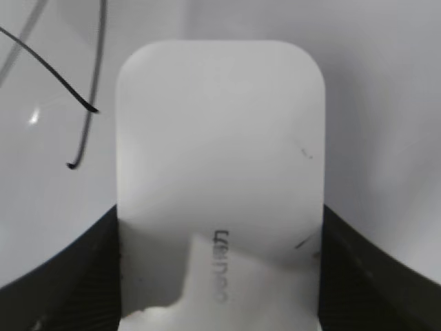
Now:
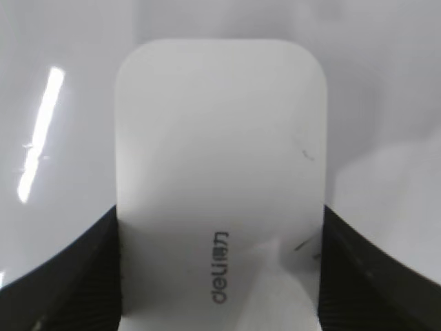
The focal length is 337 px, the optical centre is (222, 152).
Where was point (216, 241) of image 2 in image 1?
moved
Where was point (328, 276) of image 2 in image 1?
on the gripper
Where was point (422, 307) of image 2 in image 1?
on the gripper
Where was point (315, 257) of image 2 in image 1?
moved
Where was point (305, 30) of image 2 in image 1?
out of view
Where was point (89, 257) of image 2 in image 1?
on the gripper
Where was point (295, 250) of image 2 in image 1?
moved
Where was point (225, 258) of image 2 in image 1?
moved
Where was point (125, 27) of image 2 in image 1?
out of view
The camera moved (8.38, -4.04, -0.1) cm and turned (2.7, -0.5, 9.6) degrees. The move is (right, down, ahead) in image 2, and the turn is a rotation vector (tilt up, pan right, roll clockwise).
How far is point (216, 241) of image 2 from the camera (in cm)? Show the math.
Same point in image 1: it moved, so can't triangulate
Depth ≈ 9.9 cm
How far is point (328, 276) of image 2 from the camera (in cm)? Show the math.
Same point in image 1: it moves with the camera, so can't triangulate
Depth ≈ 9.5 cm
